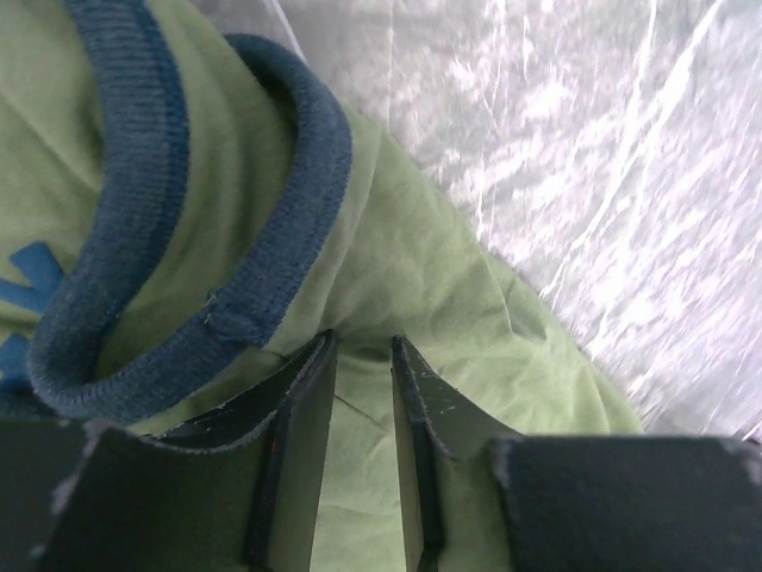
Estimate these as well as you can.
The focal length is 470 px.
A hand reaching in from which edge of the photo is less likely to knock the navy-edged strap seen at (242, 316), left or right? right
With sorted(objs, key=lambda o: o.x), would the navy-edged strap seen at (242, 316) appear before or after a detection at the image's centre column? before
